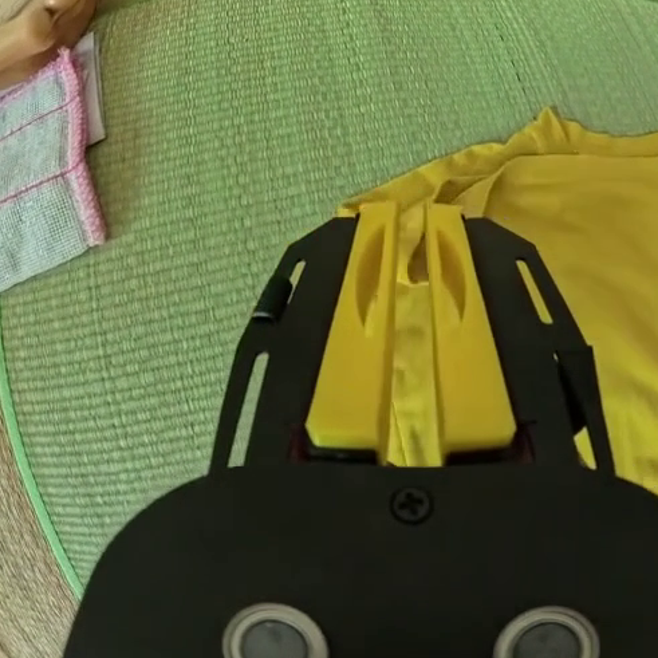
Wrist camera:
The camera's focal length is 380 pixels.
(1) Determine whether pixel 408,152 is positioned farther from the camera than pixel 590,520. Return a boolean.
Solution: True
(2) Length of the straight line joining pixel 633,292 and pixel 590,520? Roughly is fine.
Solution: Looks like 30 cm.
(3) Can you measure pixel 629,63 to pixel 408,152? Roughly is fine.
Solution: ~32 cm
(4) Compute the depth of pixel 492,125 in camera coordinates. Roughly is fine.
Solution: About 25 cm.
(5) Pixel 584,185: more than 40 cm from the lens or not? Return a boolean.
Solution: False
(6) Let me know the depth of pixel 629,63. Roughly is fine.
Solution: It's 26 cm away.
(7) What's the z-distance of pixel 633,292 from the camera? Roughly is fine.
Solution: Its depth is about 25 cm.
(8) What depth does the camera see pixel 476,205 at? Roughly is fine.
Solution: Depth: 25 cm.
